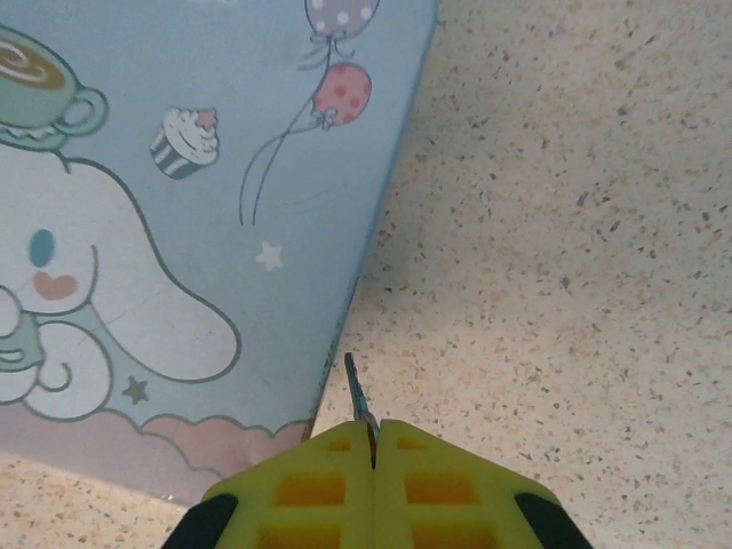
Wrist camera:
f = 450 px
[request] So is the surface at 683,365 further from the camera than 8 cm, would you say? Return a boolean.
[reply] true
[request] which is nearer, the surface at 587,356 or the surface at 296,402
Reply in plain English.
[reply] The surface at 587,356 and the surface at 296,402 differ in depth, and the closer of them is the surface at 296,402.
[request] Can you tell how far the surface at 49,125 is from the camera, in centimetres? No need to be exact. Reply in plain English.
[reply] Measured from the camera, the surface at 49,125 is 9 cm away.
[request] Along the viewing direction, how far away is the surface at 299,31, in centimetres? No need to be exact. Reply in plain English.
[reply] In this image, the depth of the surface at 299,31 is roughly 9 cm.
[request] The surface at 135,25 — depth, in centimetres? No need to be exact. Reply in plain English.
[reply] Looking through the camera, the surface at 135,25 is about 9 cm away.
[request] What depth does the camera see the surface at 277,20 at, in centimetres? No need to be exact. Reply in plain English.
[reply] The scene depth at the surface at 277,20 is 9 cm.
